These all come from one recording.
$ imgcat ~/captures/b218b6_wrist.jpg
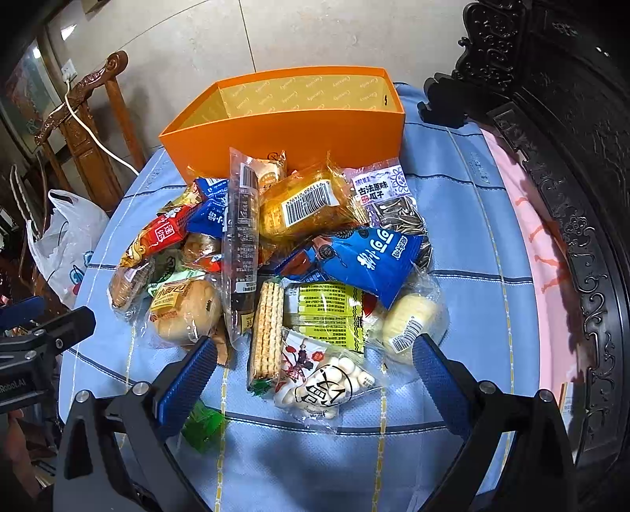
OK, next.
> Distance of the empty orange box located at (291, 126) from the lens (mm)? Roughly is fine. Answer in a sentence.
It's roughly 244 millimeters from the lens.
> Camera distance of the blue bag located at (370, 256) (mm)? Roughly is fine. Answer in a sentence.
It's about 190 millimeters away.
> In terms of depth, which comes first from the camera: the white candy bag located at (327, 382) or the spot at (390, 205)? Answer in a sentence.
The white candy bag located at (327, 382) is closer to the camera.
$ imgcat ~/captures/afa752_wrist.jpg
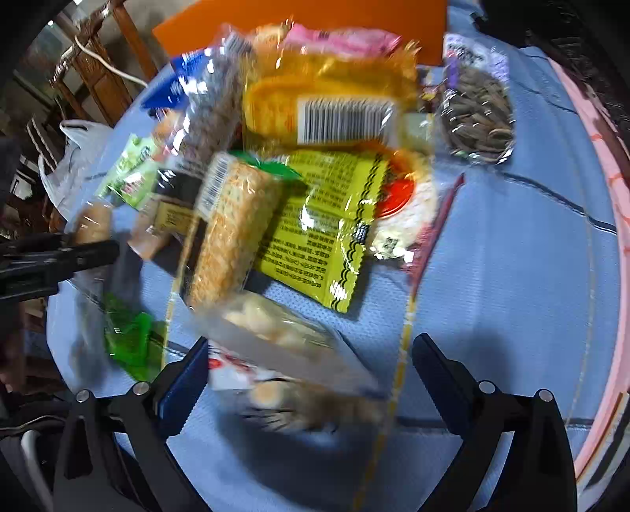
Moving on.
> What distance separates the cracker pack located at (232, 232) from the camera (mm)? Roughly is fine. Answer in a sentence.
The depth is 99 millimeters.
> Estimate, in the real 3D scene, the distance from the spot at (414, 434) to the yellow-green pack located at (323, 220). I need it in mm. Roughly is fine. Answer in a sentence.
I get 118 millimeters.
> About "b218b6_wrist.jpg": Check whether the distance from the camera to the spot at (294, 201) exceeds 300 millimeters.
no
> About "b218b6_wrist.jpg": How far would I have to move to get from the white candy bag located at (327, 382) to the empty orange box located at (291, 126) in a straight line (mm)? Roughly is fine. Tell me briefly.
Looks like 260 millimeters.
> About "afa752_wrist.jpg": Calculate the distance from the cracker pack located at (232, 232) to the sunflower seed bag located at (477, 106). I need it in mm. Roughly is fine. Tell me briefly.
approx 166 millimeters
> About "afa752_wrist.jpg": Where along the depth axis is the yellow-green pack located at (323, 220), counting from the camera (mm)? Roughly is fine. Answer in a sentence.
The depth is 107 millimeters.
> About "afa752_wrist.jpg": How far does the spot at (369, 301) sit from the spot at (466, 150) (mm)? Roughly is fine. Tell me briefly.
Estimated: 111 millimeters.
